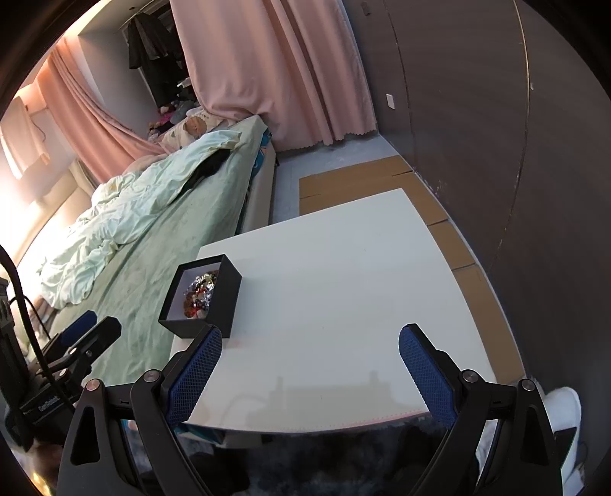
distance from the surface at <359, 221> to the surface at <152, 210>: 76.0 cm.
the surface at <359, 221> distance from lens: 38.5 cm.
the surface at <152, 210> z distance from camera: 72.0 cm.
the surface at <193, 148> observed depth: 81.7 cm.
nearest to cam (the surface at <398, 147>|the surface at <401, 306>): The surface at <401, 306>.
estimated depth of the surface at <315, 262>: 36.0 cm.
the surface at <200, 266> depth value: 36.7 cm.
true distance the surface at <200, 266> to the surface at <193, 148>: 72.7 cm.
